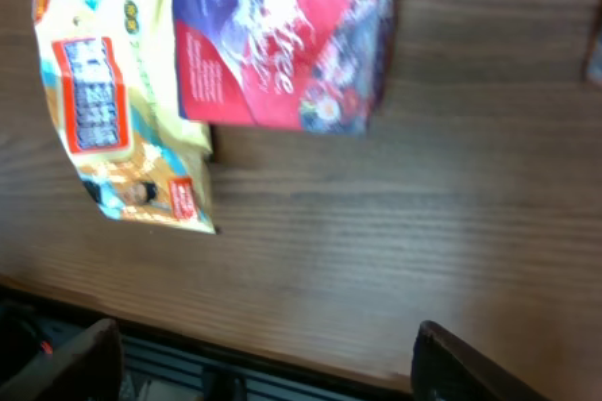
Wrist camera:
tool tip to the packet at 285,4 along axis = 170 mm
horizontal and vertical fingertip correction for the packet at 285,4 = right by 9 mm / up by 62 mm
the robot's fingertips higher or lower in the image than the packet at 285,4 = lower
